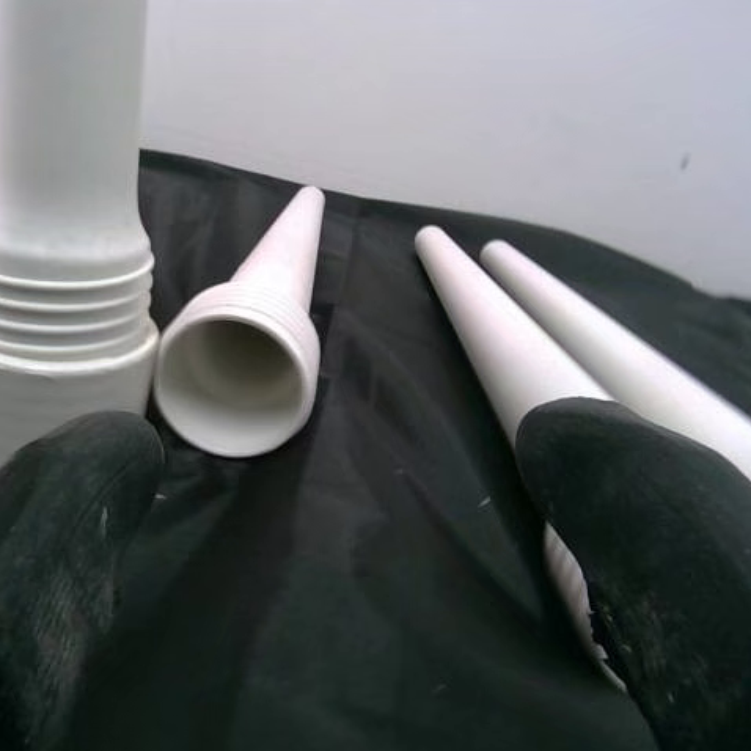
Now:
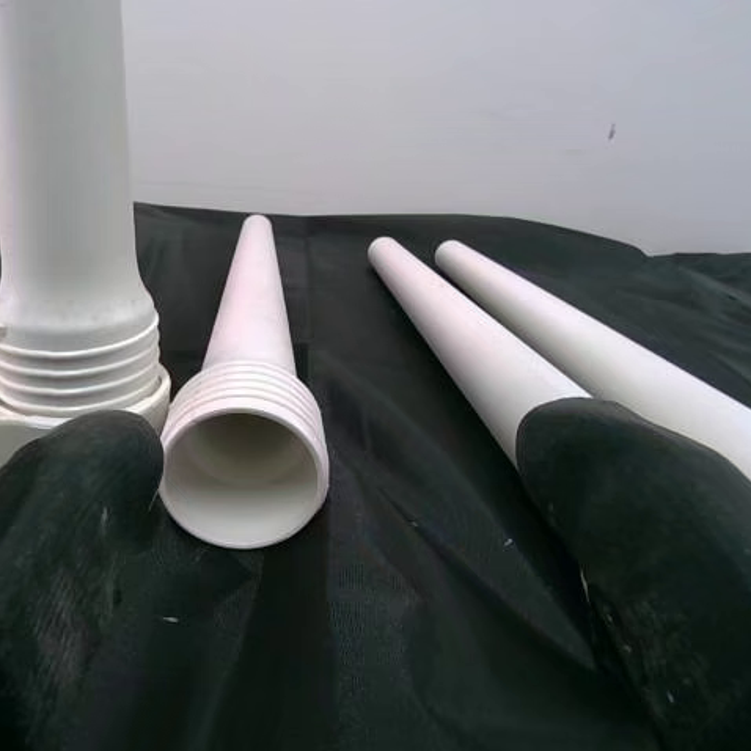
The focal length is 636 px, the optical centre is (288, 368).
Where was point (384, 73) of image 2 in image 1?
[464, 66]
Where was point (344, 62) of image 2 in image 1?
[427, 48]
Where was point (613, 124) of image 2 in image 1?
[689, 154]
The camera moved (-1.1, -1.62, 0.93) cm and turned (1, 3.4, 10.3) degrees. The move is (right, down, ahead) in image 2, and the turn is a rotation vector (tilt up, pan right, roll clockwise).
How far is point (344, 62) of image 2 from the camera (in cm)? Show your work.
Same point in image 1: (427, 48)
Lens distortion: small
With the camera's turn undone = (427, 48) rotated by (-1, -3.4, -10.3) degrees = (330, 48)
Shift in x = 330 - 344 = -14 px
Pixels from centre = 330 - 288 = 42 px
Depth = (focal length * move right - pixels from centre * move ahead) / shift = (636 * (-1.1) - 42 * 0.93) / (-14) = (-699.6 - 39.06) / (-14) = -738.66 / (-14) = 52.8 cm
